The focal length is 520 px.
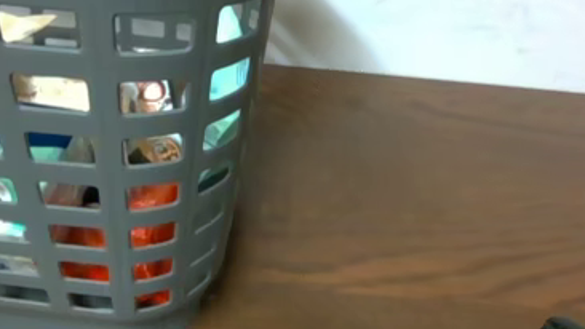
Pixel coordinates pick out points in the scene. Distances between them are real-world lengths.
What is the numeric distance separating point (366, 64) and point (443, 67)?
0.296 feet

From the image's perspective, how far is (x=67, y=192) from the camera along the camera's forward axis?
0.202 meters

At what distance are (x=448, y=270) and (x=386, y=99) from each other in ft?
0.838

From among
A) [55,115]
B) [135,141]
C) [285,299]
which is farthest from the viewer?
[285,299]

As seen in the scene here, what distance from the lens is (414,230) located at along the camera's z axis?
388 millimetres

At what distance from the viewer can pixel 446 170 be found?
46.4cm

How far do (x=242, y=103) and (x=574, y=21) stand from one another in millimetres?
534

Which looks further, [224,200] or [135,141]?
[224,200]

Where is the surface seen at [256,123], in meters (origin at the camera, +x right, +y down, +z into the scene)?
(-0.035, -0.039, 0.496)

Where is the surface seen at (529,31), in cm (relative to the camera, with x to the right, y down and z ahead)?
(26.5, -15.0, 60.3)

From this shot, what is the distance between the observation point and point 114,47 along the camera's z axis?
0.152 metres

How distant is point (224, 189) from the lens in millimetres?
225

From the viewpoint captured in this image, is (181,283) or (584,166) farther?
(584,166)

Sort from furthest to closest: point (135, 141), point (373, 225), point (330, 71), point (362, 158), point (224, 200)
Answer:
point (330, 71), point (362, 158), point (373, 225), point (224, 200), point (135, 141)

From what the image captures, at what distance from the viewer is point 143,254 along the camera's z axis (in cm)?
21.5

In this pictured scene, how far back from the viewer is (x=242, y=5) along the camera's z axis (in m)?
0.184

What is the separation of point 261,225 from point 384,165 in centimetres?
14.2

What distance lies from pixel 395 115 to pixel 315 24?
0.477 feet

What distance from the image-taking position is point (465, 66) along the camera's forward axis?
0.625m

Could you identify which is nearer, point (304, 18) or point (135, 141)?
point (135, 141)

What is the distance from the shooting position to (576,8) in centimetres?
58.8

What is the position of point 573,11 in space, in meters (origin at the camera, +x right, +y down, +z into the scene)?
(0.306, -0.167, 0.591)

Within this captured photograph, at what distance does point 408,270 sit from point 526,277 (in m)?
0.082
